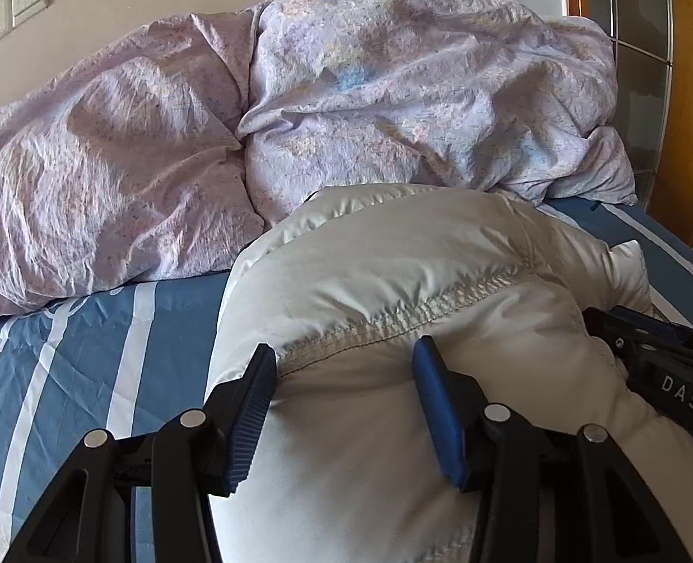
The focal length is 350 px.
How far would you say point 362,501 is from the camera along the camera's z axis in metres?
0.091

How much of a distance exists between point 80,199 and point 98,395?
8.03 inches

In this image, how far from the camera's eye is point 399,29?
0.296m

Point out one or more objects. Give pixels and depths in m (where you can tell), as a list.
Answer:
- white puffy jacket (403, 303): 0.133 m
- blue sheet (66, 348): 0.277 m
- crumpled lilac duvet (392, 112): 0.337 m
- wooden-framed glass door (638, 40)

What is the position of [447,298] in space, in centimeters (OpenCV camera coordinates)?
(4.0, 0.7, 13.3)

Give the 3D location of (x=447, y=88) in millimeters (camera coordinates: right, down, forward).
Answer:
(106, -200, 308)

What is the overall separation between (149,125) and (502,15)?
17.28 inches

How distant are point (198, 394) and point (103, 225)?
0.204m

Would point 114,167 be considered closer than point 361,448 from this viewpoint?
No

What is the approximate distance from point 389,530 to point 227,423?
5.6cm

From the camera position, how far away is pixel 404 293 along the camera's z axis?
0.134 meters

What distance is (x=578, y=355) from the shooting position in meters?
0.111

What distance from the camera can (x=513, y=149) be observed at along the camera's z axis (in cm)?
36.4

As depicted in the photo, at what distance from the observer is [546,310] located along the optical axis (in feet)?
0.409

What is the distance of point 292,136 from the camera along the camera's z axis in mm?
345

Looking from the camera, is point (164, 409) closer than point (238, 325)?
No

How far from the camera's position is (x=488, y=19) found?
0.299 metres
